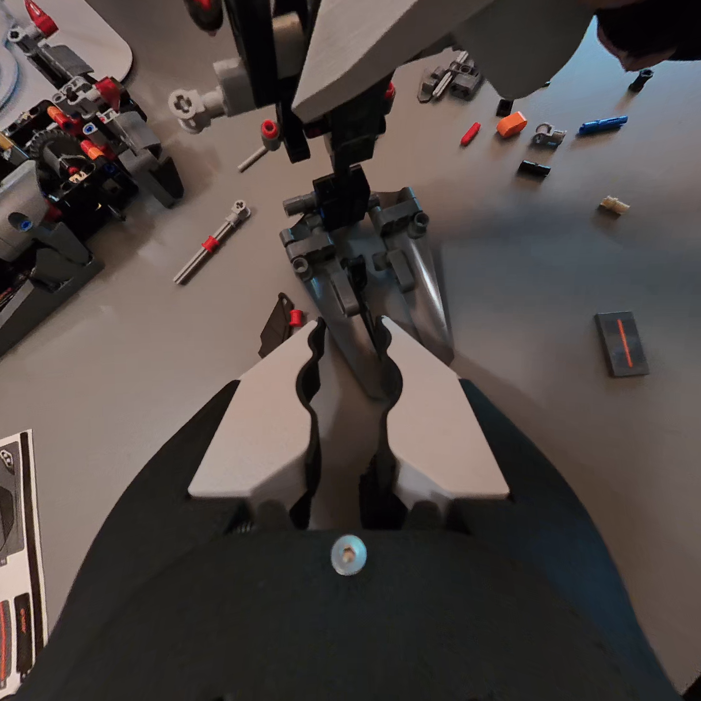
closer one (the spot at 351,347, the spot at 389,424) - The spot at 389,424
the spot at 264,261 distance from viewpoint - 176 mm
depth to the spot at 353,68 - 69 mm
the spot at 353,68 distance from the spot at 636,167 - 193 mm
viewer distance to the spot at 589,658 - 39 mm
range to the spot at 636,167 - 167 mm
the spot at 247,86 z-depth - 84 mm
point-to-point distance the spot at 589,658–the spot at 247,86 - 139 mm
